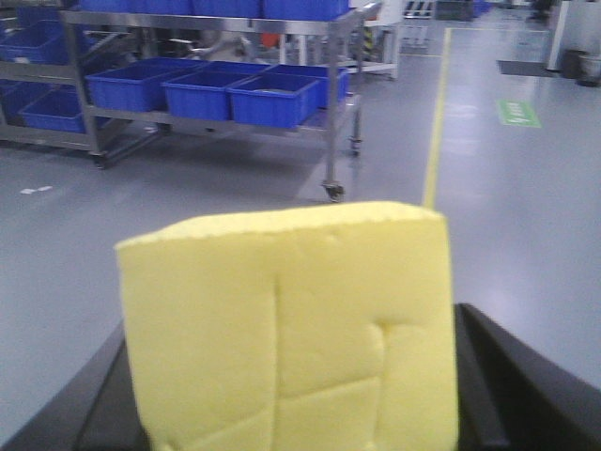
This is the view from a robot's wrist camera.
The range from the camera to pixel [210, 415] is 3.2 in.
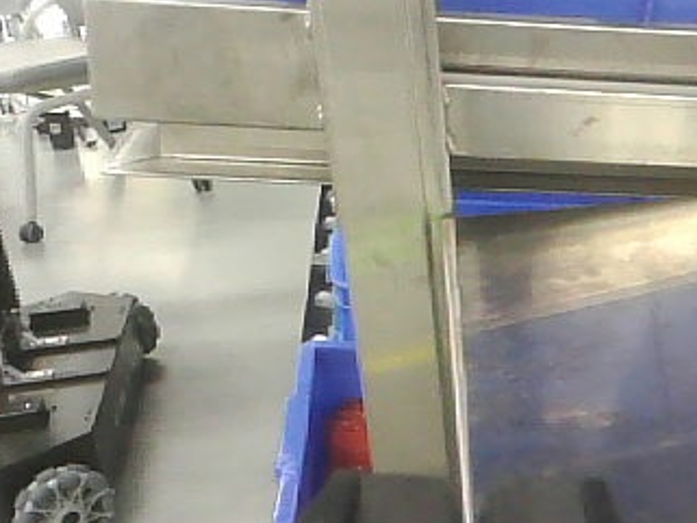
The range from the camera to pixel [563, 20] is 24.4 in.
